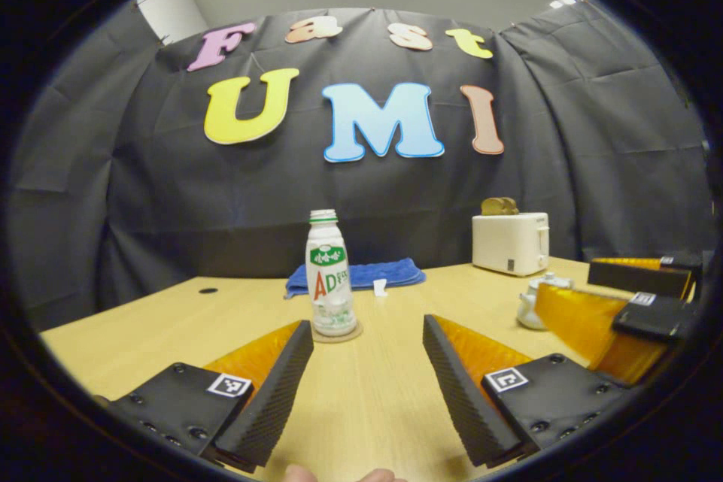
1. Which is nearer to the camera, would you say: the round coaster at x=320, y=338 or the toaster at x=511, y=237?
The round coaster.
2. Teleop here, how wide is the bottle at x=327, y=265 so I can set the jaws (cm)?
About 6.4cm.
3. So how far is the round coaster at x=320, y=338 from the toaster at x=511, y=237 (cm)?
About 48.6cm.
